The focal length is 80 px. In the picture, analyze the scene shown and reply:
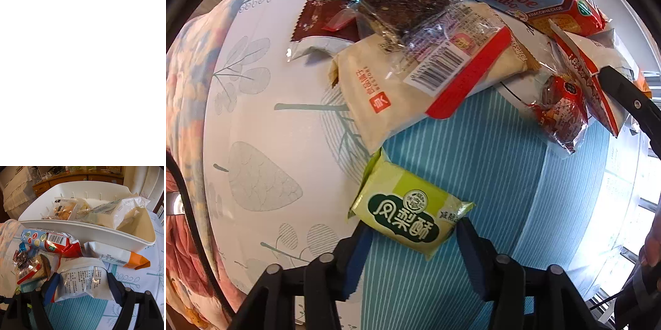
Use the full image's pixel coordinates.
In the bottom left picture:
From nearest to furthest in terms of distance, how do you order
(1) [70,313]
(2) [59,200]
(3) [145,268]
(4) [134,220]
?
(1) [70,313] → (3) [145,268] → (4) [134,220] → (2) [59,200]

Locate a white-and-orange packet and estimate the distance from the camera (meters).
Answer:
[118,257], 0.118 meters

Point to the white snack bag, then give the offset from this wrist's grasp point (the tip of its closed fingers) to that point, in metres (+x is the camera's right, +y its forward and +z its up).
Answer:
[82, 279], offset (-0.002, -0.031, 0.003)

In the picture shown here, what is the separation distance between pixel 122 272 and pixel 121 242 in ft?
0.257

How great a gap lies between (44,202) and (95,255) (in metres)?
0.254

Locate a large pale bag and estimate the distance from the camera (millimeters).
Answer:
(118, 212), 107 millimeters

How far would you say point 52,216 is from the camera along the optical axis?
0.186m

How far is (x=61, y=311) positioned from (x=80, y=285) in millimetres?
101

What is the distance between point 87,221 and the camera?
0.574 feet

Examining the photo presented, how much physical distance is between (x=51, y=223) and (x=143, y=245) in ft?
0.491

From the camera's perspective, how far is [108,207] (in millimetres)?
154

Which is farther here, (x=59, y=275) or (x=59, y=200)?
(x=59, y=200)

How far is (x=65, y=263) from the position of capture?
0.392 feet

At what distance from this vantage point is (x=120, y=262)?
0.127m

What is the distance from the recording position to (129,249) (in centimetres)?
11.3

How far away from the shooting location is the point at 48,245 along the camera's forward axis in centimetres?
12.7

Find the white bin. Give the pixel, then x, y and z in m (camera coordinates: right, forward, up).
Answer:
(95, 231), at (0.018, 0.105, 0.023)

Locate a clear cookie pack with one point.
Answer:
(62, 208)

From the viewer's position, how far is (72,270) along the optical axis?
0.105m

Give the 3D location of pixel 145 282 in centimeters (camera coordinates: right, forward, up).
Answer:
(15.0, 12.2, -8.0)

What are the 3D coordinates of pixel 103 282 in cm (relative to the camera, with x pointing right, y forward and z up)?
(2.9, 9.4, -4.7)

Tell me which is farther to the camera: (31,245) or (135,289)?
(31,245)
